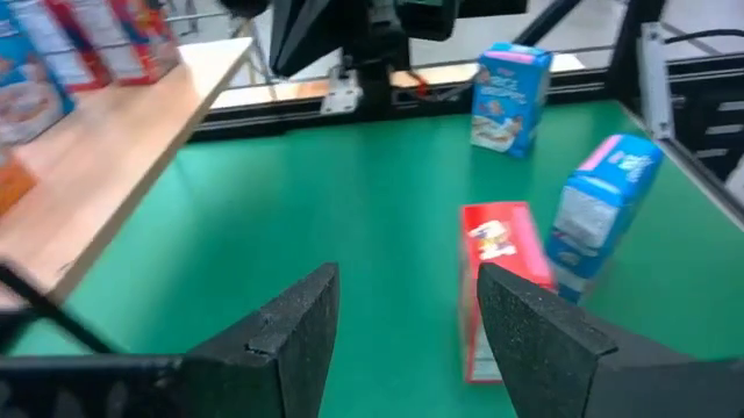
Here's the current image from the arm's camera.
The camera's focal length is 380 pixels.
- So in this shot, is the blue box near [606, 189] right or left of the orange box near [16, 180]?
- Right
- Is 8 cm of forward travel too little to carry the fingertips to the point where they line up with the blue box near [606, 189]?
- Yes
